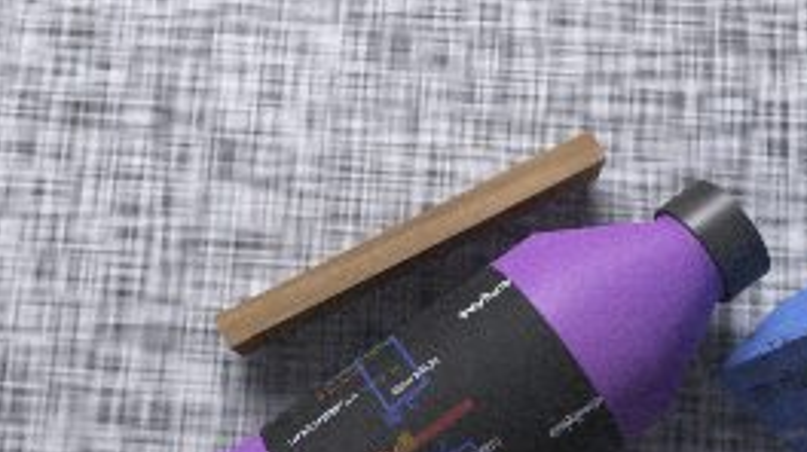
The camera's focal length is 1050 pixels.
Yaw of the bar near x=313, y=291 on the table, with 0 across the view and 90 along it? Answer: 27 degrees.
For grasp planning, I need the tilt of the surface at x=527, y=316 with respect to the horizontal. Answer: 21 degrees.
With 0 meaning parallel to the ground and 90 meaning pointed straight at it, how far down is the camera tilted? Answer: 76 degrees.
